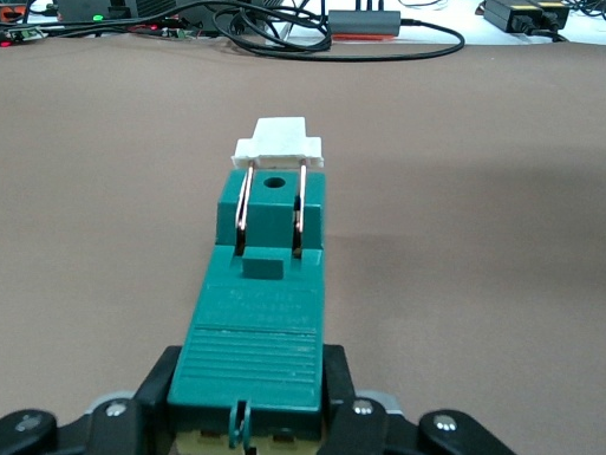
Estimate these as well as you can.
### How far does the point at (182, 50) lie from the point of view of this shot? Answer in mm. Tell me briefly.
Measured from the camera, the point at (182, 50) is 541 mm away.

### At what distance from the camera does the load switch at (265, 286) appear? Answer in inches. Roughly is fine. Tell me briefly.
In this image, the depth of the load switch at (265, 286) is roughly 6 in.

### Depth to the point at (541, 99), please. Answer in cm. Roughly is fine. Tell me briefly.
The depth of the point at (541, 99) is 40 cm.

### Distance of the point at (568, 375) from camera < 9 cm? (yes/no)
no

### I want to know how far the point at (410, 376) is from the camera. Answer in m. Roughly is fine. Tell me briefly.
The distance from the camera to the point at (410, 376) is 0.17 m.

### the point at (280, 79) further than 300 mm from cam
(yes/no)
yes

